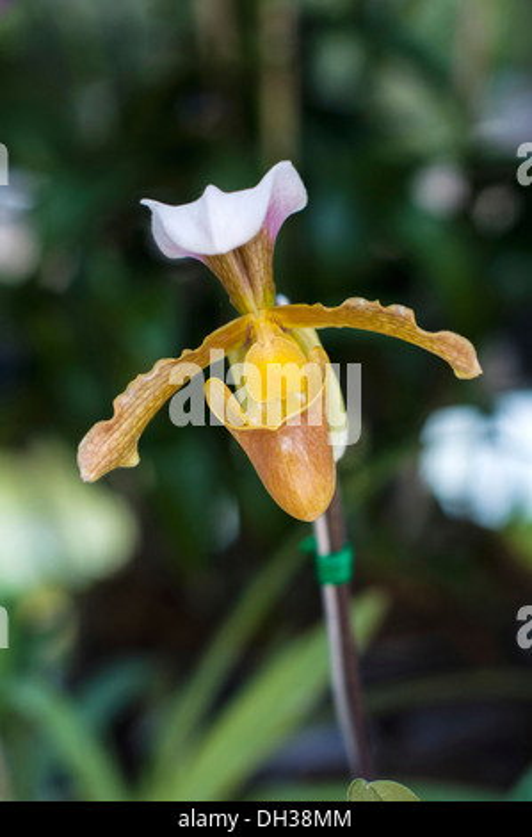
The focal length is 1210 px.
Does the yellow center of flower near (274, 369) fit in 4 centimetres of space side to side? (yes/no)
Yes.

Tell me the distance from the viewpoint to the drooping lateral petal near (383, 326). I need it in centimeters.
Approx. 27.0 centimetres.

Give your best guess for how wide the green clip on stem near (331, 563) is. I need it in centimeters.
Approx. 1.1 centimetres.

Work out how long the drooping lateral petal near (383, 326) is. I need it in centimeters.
Approx. 4.6 centimetres.

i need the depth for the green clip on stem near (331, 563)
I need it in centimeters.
Approx. 27.7 centimetres.

